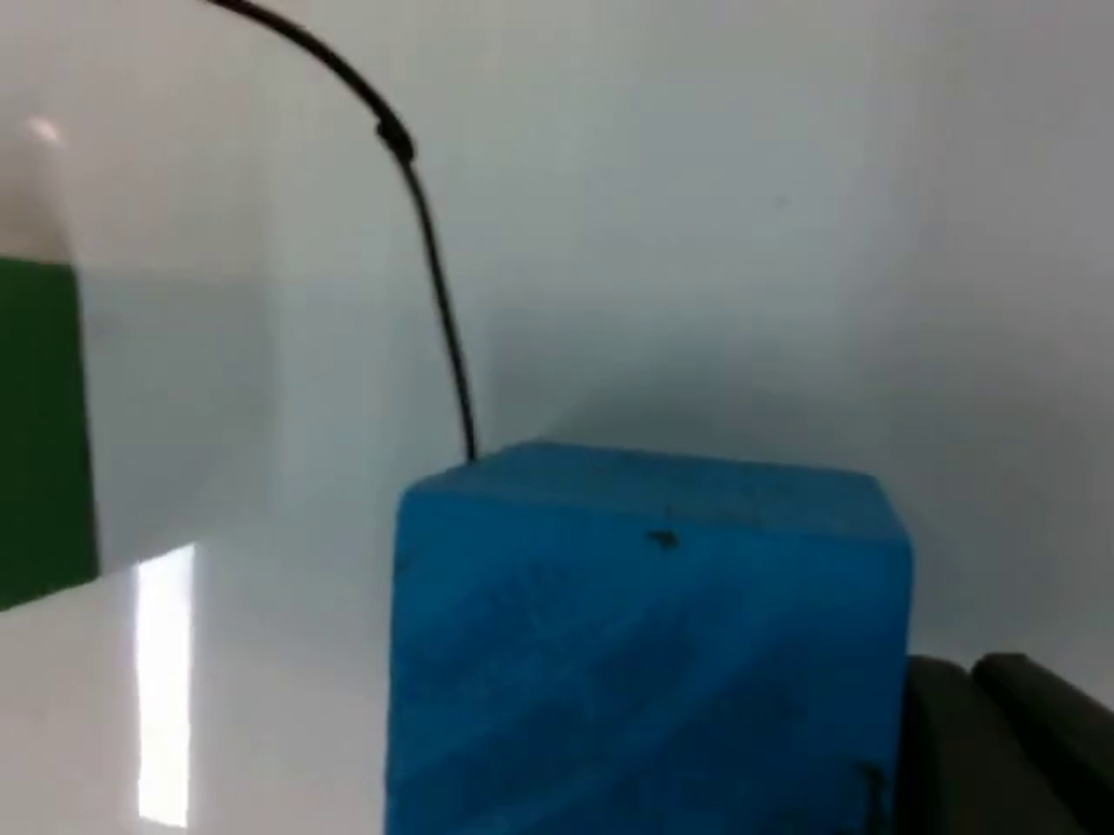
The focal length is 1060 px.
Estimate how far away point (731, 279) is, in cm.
14.3
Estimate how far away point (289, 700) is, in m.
0.161
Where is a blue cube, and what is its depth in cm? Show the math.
Location: (644, 644)
Opposite edges: (392, 638), (907, 638)
Apparent size = 907 - 392 = 515 px
Physical size ≈ 4.7 cm
Depth = focal length · physical size / apparent size = 1060 · 4.7 / 515 = 9.7 cm
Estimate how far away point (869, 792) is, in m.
0.095
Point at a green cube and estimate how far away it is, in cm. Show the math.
Location: (35, 435)
Opposite edges: (49, 263), (49, 594)
Apparent size = 594 - 263 = 331 px
Physical size ≈ 4.8 cm
Depth = focal length · physical size / apparent size = 1060 · 4.8 / 331 = 15.4 cm
